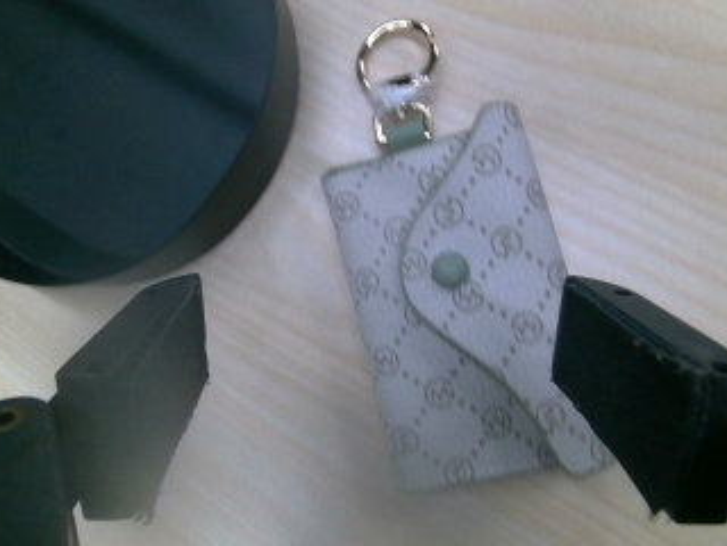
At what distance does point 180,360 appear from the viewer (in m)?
0.081

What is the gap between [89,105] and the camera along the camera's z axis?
7.25 inches

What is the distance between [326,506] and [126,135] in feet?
0.504

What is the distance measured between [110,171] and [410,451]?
0.484ft

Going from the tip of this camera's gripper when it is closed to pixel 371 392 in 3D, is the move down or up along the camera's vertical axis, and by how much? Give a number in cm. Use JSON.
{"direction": "down", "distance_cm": 3.4}

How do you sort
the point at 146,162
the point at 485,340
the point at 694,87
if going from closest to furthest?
the point at 485,340
the point at 694,87
the point at 146,162

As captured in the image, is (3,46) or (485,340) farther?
(3,46)

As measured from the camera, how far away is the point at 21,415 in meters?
0.058

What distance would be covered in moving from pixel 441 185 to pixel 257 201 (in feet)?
0.228

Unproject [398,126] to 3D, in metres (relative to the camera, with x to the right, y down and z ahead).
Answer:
(0.011, -0.048, 0.161)

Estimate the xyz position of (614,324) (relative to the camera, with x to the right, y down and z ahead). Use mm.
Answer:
(39, 8, 79)

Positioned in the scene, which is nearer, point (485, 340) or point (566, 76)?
point (485, 340)

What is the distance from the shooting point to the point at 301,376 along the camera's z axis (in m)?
0.172

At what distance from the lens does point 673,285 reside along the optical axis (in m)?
0.159

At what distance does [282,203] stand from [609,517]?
0.148 meters

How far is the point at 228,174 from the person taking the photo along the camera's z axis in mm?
147

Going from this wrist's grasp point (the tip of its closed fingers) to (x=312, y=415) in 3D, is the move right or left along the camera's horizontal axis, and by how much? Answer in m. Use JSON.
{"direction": "left", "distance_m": 0.020}

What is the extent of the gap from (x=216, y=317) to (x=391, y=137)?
88mm

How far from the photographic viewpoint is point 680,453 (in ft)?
0.220

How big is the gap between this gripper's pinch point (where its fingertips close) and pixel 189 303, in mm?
43

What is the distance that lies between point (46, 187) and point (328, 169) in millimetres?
112

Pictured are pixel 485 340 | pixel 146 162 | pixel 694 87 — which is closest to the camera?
pixel 485 340

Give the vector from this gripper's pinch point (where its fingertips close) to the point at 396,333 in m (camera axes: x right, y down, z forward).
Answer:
(0.007, 0.011, 0.035)

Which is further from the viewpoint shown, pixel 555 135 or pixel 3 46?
pixel 3 46

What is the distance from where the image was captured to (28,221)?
186 millimetres

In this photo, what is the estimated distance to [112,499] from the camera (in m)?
0.065

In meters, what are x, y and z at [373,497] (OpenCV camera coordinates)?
(0.003, 0.076, 0.167)
